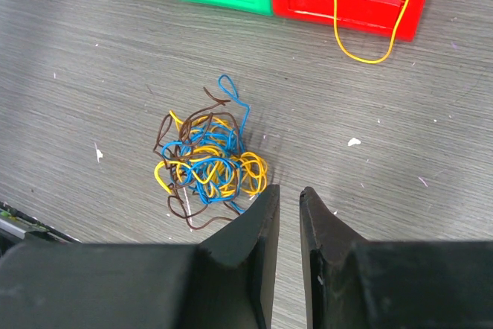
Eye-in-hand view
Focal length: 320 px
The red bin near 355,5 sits 171 mm from the gripper's fingertips.
